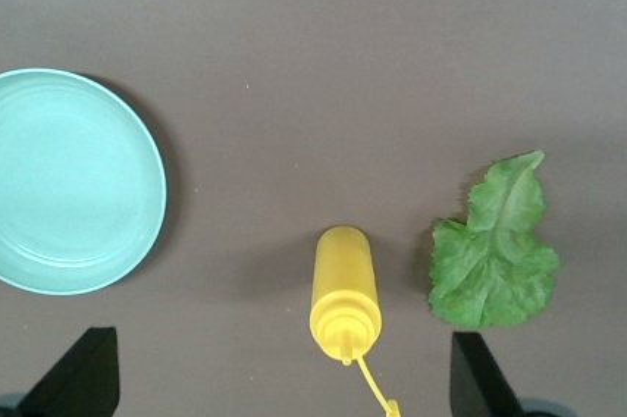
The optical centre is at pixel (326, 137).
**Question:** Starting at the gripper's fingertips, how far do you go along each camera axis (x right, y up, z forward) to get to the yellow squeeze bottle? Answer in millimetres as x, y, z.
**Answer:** [22, -51, 200]

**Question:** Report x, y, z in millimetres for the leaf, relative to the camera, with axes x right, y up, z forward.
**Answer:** [145, -115, 499]

